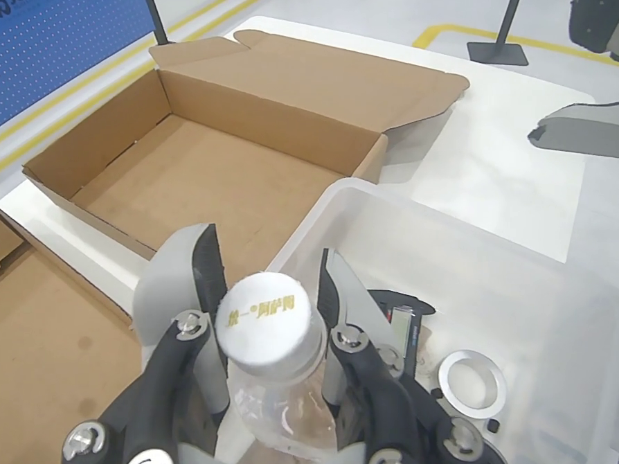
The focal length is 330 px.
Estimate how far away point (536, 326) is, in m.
0.244
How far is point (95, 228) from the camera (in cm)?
35.1
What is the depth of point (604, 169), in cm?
128.3
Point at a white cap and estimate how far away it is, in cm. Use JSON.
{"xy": [269, 329], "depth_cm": 10.4}
